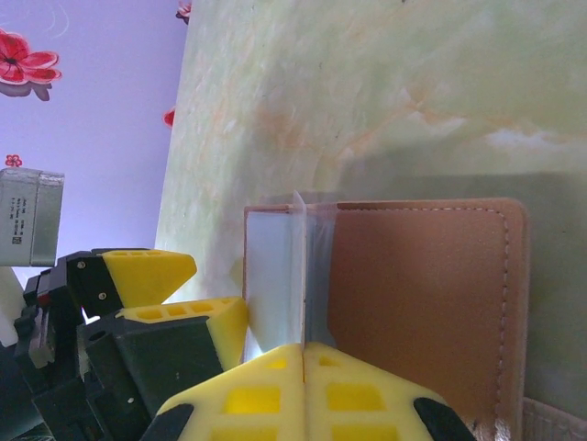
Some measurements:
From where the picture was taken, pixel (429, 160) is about 0.107 m away.
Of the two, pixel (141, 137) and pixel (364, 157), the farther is pixel (141, 137).
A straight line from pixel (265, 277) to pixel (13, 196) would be 0.112 m long.
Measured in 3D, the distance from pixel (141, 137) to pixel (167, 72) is 0.117 m.
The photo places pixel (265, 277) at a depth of 0.172 m.
